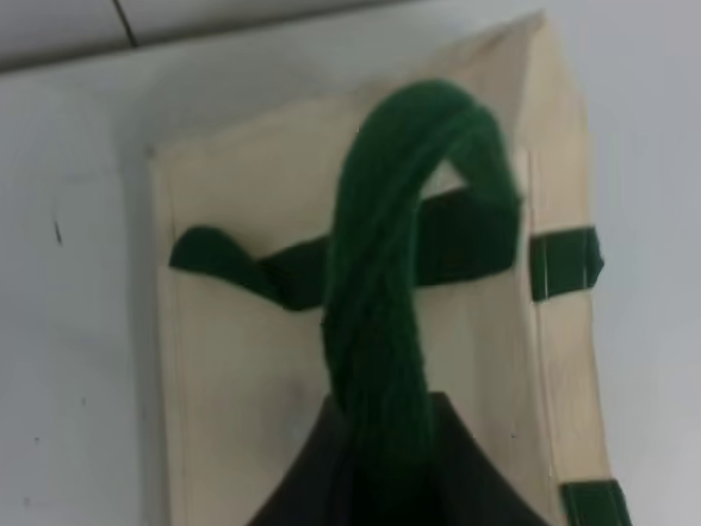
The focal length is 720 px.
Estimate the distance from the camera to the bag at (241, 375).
Measured from the camera, the bag at (241, 375) is 399 mm away.
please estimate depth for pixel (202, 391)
Seen from the camera, pixel (202, 391) lies at a depth of 403 mm.
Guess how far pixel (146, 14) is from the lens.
From where the picture was taken, pixel (146, 14) is about 443 mm away.
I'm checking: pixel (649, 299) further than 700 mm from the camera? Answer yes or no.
no
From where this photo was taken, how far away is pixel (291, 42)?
In camera coordinates, pixel (291, 42) has a depth of 450 mm.
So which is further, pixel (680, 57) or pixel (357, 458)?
In this photo, of pixel (680, 57) and pixel (357, 458), the more distant one is pixel (680, 57).
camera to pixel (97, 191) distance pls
From the viewpoint of this photo, pixel (97, 191) is 431 mm away.
